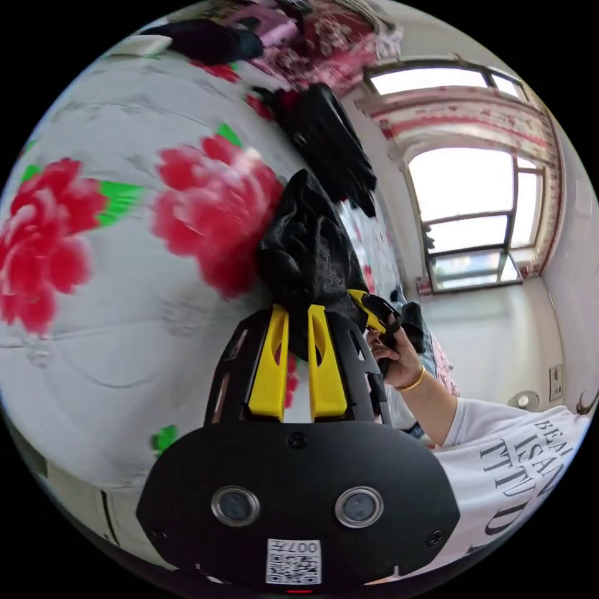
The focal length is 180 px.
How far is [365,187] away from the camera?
380mm

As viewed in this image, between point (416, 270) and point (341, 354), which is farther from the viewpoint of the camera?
point (416, 270)

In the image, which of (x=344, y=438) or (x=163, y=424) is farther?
(x=163, y=424)

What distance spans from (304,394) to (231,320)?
0.486 feet

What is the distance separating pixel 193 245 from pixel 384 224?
1.698m

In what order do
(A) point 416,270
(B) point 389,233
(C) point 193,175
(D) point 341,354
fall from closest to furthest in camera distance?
(D) point 341,354, (C) point 193,175, (B) point 389,233, (A) point 416,270

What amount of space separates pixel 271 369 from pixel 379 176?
1.871 m

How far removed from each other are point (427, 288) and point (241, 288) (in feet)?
8.753

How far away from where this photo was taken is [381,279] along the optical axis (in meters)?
0.836

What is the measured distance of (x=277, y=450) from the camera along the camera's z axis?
4.2 cm

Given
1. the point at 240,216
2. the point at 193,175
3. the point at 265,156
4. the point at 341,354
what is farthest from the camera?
the point at 265,156

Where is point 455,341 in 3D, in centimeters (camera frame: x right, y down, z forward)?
(195.9, 47.2, 168.8)

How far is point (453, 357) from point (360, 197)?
2.325 m

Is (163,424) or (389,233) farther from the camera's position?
(389,233)

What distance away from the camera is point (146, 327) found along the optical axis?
95 mm

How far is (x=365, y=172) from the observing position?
1.111 feet

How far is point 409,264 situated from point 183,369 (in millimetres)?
2498

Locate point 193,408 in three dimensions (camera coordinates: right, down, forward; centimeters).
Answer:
(-8.5, 8.2, 10.9)

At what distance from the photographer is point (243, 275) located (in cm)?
17.2

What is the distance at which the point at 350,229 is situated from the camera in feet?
1.663

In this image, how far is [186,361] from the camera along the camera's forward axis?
0.379 feet

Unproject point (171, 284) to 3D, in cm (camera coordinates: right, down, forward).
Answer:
(-10.0, -1.5, 11.4)

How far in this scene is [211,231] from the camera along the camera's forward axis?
0.145 meters
